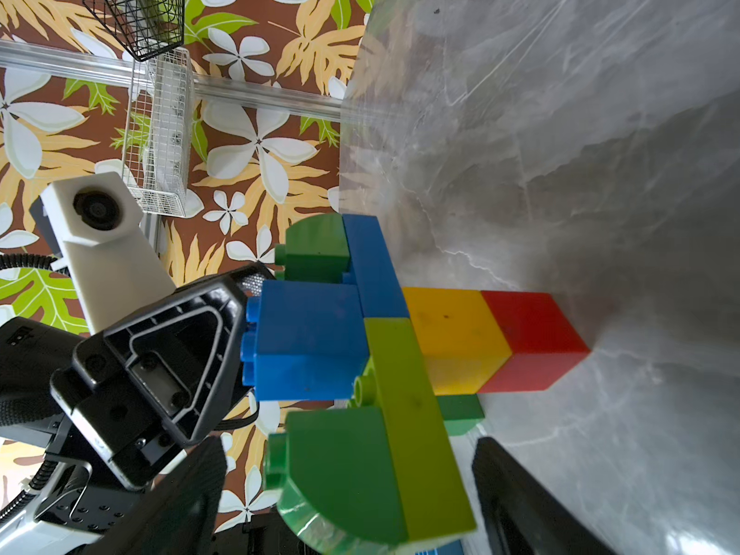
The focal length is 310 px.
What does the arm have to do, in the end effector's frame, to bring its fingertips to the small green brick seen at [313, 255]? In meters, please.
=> 0.016 meters left, 0.034 meters up, 0.065 meters forward
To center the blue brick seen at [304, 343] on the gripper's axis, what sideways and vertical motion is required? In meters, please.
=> 0.015 meters left, 0.021 meters up
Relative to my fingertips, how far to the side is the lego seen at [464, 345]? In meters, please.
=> 0.044 meters right
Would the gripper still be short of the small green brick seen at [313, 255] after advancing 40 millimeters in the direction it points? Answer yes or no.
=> yes
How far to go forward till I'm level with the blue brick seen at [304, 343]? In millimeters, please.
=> ~23 millimeters
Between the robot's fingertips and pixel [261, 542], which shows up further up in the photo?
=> the robot's fingertips
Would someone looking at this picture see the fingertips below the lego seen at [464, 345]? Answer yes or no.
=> yes
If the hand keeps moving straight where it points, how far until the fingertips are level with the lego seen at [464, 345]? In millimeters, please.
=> ~35 millimeters
